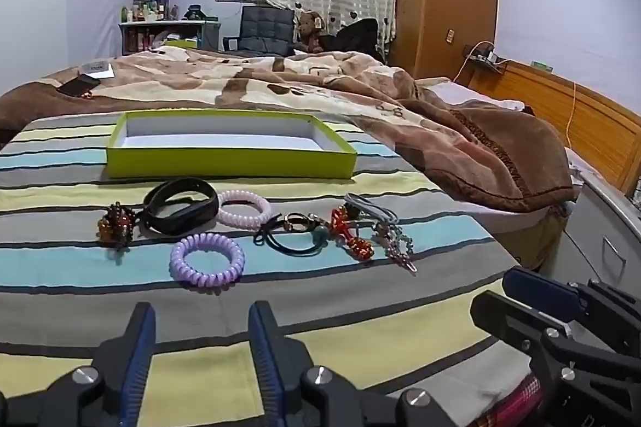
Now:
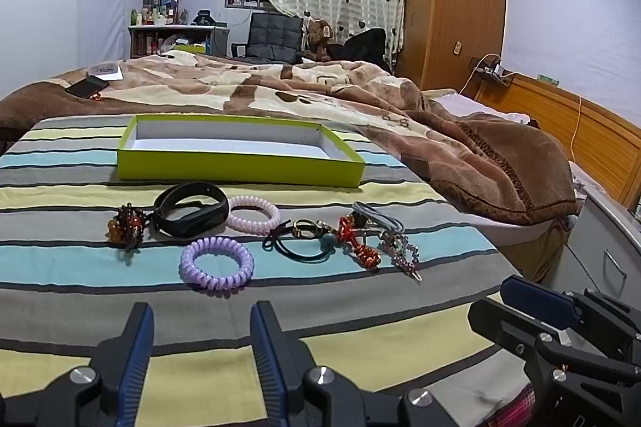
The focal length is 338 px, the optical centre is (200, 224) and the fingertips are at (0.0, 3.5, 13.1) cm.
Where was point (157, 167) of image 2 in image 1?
[148, 164]
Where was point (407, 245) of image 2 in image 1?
[401, 236]
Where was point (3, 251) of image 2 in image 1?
out of view
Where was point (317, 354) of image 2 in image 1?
[313, 351]
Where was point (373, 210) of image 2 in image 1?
[366, 201]
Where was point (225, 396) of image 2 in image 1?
[215, 394]
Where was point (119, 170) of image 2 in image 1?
[109, 169]
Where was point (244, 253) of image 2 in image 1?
[234, 248]
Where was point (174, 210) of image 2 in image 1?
[164, 207]
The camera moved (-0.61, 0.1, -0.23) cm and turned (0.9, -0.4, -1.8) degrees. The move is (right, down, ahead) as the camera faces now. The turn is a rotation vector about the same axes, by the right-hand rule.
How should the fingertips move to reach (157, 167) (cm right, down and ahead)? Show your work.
Same point in image 1: (148, 164)
Lens distortion: small
With the camera's turn undone = (148, 164) rotated by (-0.9, 0.4, 1.8) degrees = (152, 168)
Shift in x = 152 − 157 = -5 px, too small to triangulate
Estimated depth ≈ 34.4 cm
Right of the camera = (x − centre x) × depth / focal length = (157 − 200) × 34.4 / 338 = -4.4 cm
Down from the camera = (y − centre y) × depth / focal length = (167 − 224) × 34.4 / 338 = -5.8 cm
Offset = (right, down, depth) − fingertips = (-4.4, -5.8, 34.4) − (0.0, 3.5, 13.1) = (-4.4, -9.3, 21.3) cm
Between the fingers? no
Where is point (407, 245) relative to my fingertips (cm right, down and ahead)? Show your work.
Same point in image 1: (401, 236)
Lens distortion: too large to triangulate
Estimated depth ≈ 25.7 cm
Right of the camera ≈ 18.3 cm
Down from the camera ≈ 1.9 cm
Offset = (right, down, depth) − fingertips = (18.3, 1.9, 25.7) − (0.0, 3.5, 13.1) = (18.3, -1.6, 12.6) cm
Between the fingers? no
